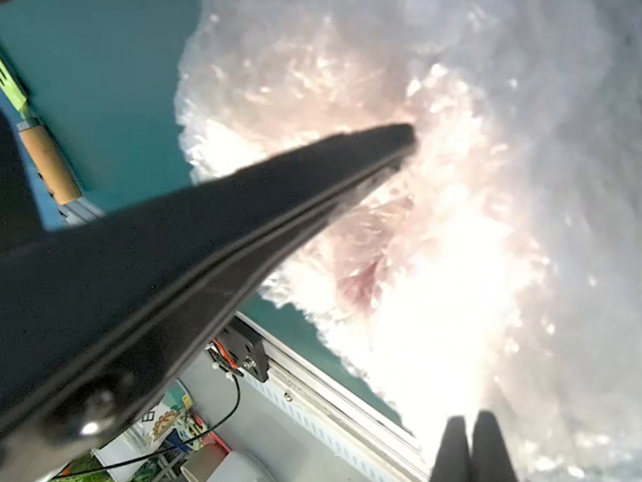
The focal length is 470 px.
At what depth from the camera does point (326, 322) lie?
13.8 cm

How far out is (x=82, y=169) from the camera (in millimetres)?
589

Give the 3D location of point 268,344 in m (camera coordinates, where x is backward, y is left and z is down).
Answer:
(-0.476, 0.041, 0.086)

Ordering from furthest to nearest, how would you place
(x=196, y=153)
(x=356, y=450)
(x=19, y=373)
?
(x=356, y=450)
(x=196, y=153)
(x=19, y=373)

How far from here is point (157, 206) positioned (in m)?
0.080

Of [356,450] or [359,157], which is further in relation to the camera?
[356,450]

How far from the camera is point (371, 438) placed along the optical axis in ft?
1.400

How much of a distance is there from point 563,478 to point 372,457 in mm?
385

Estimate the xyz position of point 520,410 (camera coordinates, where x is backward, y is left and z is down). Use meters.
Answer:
(-0.083, -0.036, 0.029)

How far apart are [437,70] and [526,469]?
72 millimetres

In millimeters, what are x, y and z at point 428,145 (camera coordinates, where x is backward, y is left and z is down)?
(-88, -21, -17)

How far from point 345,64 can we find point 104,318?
58 mm

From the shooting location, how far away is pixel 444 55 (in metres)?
0.080

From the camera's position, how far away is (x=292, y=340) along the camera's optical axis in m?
0.434

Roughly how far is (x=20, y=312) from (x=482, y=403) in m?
0.071

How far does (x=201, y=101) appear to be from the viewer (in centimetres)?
12.2

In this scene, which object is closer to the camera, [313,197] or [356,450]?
[313,197]

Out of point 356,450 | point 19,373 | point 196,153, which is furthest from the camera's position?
point 356,450

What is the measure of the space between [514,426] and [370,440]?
0.371 meters

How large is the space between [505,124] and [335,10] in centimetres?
4.1

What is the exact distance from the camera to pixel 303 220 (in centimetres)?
9.1

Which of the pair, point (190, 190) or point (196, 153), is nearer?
point (190, 190)

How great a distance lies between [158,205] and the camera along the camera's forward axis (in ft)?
0.262
